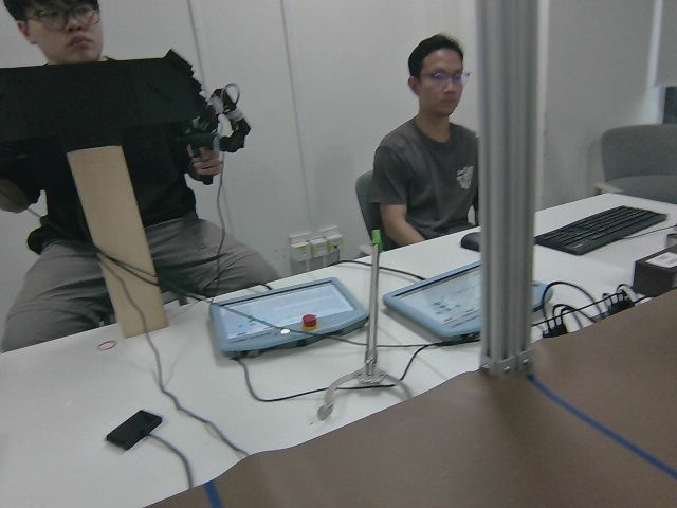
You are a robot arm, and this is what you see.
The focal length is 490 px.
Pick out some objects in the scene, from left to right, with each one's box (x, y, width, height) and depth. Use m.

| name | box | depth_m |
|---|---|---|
| blue teach pendant tablet | [211, 277, 157, 80] | 1.007 |
| white wall socket | [289, 231, 24, 15] | 2.525 |
| silver metal stand | [317, 230, 94, 190] | 0.807 |
| white wall socket | [318, 225, 22, 12] | 2.592 |
| gray office chair | [355, 170, 40, 80] | 1.790 |
| blue teach pendant tablet | [383, 261, 163, 78] | 0.991 |
| black keyboard | [535, 206, 131, 49] | 1.318 |
| black rectangular box | [633, 246, 44, 51] | 0.983 |

